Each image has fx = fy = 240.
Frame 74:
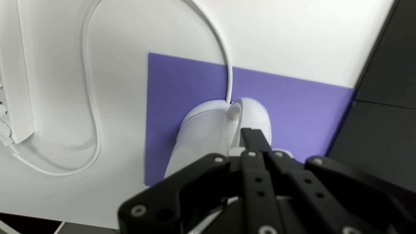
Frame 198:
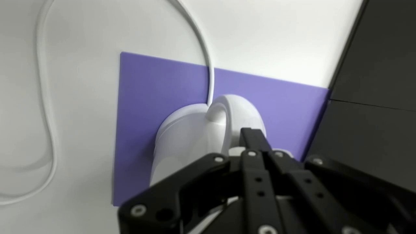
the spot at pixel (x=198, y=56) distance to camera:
30.8cm
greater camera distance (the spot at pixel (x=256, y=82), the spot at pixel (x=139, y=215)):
the spot at pixel (x=256, y=82)
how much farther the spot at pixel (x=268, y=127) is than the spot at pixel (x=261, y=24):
6.2cm
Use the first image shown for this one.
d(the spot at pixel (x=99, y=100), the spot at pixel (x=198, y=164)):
31.9cm
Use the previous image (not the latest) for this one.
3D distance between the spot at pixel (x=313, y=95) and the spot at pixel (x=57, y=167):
47.7cm
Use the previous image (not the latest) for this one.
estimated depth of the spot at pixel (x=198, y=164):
11.6cm
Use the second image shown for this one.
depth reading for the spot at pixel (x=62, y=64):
29.9cm
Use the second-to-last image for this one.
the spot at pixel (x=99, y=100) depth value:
38.1cm
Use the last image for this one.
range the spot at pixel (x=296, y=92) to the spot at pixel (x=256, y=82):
6.3cm
